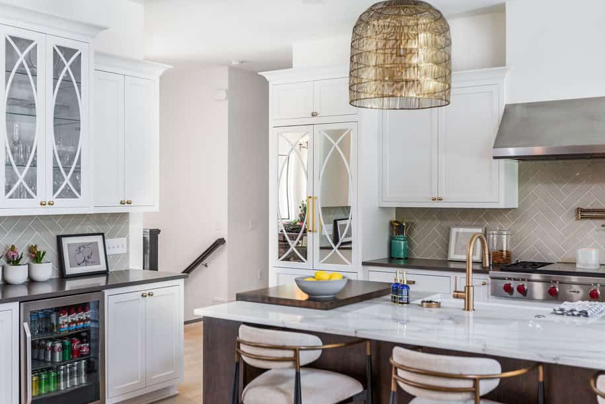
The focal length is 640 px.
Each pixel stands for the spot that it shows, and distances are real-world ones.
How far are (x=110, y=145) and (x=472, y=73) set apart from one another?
268 cm

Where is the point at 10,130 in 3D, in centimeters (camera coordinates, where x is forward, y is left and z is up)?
(370, 170, 42)

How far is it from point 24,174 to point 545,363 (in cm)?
300

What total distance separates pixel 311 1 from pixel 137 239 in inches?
87.0

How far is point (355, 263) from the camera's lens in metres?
5.14

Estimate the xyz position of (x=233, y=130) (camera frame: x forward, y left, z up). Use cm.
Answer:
(712, 77, 80)

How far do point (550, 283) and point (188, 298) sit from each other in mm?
4320

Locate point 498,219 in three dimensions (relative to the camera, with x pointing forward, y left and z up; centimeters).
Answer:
(501, -155, -14)

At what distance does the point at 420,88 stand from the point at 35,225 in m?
2.80

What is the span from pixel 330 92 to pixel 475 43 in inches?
48.2

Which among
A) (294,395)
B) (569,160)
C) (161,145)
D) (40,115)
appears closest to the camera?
(294,395)

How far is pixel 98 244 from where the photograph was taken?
4456 mm

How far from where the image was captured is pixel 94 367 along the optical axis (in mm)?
3902

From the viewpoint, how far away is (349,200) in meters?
5.15

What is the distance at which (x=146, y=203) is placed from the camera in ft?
15.3

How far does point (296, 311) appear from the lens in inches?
114

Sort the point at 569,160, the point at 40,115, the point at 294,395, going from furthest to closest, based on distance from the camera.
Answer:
the point at 569,160 > the point at 40,115 > the point at 294,395

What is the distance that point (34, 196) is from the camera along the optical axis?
380cm

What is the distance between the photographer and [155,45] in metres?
6.05

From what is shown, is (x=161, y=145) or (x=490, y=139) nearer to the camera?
(x=490, y=139)

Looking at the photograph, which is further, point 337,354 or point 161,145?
point 161,145

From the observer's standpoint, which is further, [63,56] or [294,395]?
[63,56]

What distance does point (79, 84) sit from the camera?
4064 millimetres
